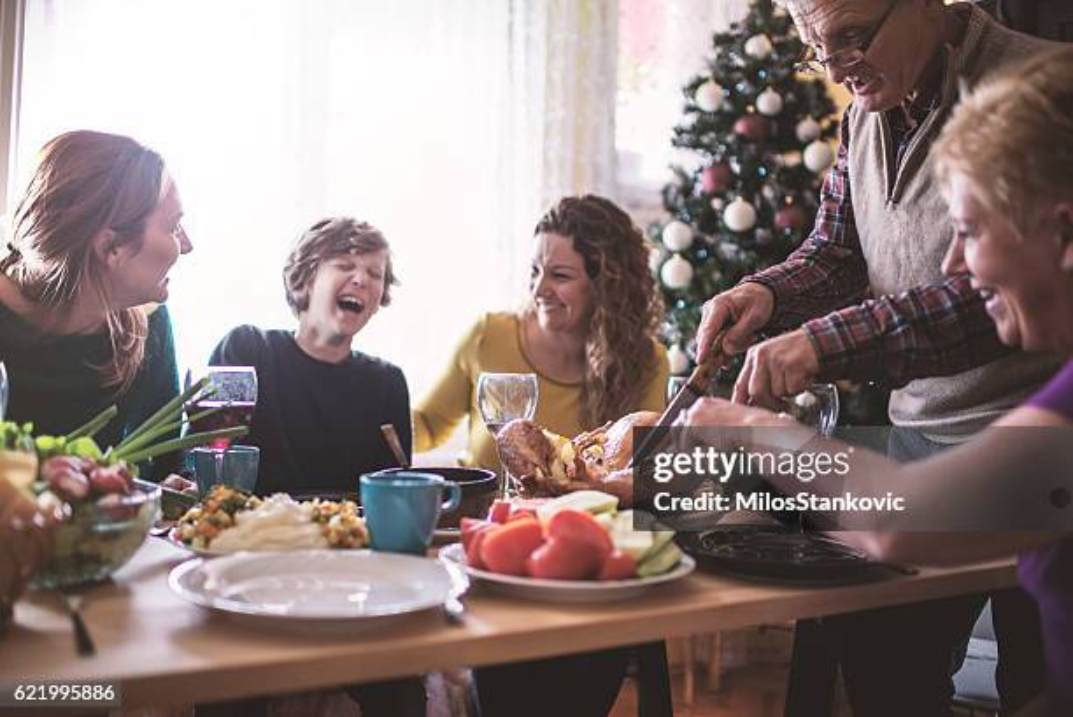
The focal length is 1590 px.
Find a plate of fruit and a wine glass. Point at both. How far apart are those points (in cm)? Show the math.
Plate of fruit: pixel (568, 549), depth ≈ 162.9 cm
Wine glass: pixel (505, 404), depth ≈ 227.1 cm
Difference in the image plane ≈ 15.1 cm
Depth difference = 227.1 - 162.9 = 64.2 cm
Straight-line distance = √(difference in the image plane² + depth difference²) = √(15.1² + 64.2²) = 66.0 cm
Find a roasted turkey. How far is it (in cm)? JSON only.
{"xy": [572, 458], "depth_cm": 209.0}
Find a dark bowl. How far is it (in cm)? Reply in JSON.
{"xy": [470, 488], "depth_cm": 193.9}
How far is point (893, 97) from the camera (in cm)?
212.0
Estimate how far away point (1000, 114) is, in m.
1.634
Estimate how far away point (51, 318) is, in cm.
246.4
